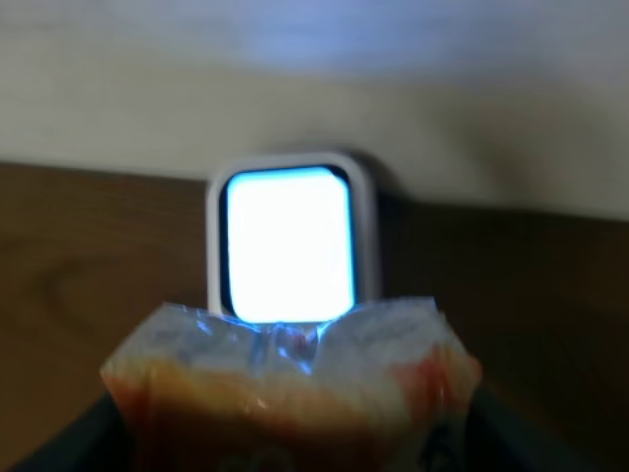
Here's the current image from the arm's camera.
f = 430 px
> Compute the distance along the gripper's forward axis from the finger tips to the white scanner at 288,243. I need it in centimeters.
Close to 12.3 cm.
> How much do the fingers need to go left or right to get in line with the white scanner at 288,243 in centimeters?
I'd say 0.3 cm to the right.
